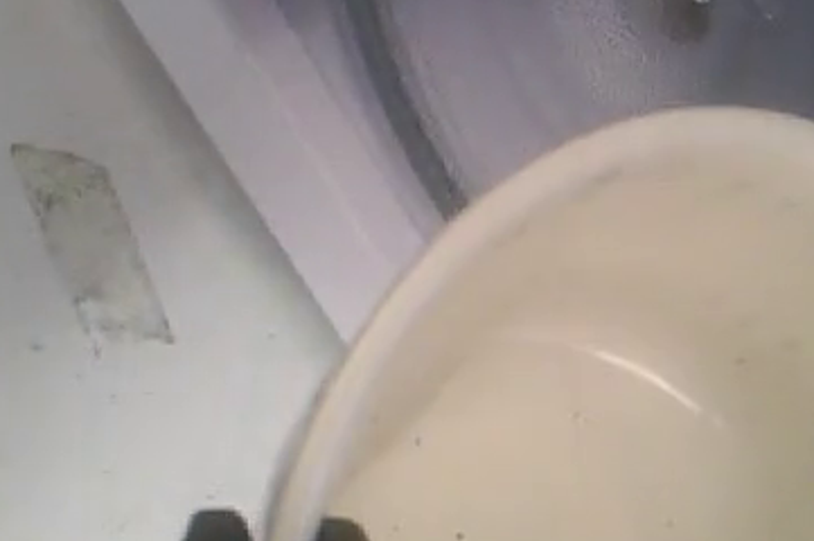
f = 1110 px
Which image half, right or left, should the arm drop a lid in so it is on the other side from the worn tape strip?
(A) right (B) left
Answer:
A
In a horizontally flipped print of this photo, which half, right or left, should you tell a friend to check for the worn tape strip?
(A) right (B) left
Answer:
A
